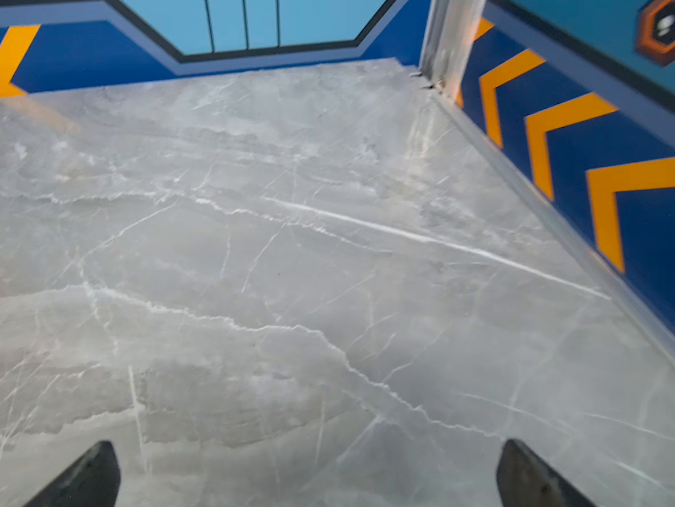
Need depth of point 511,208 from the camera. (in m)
Maybe 0.298 meters.

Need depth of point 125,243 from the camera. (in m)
Maybe 0.244 meters.

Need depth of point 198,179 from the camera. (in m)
Maybe 0.291 meters.

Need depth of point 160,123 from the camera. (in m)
Maybe 0.337 meters.

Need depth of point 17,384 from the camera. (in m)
Maybe 0.182 meters.

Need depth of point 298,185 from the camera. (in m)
Maybe 0.296 meters.

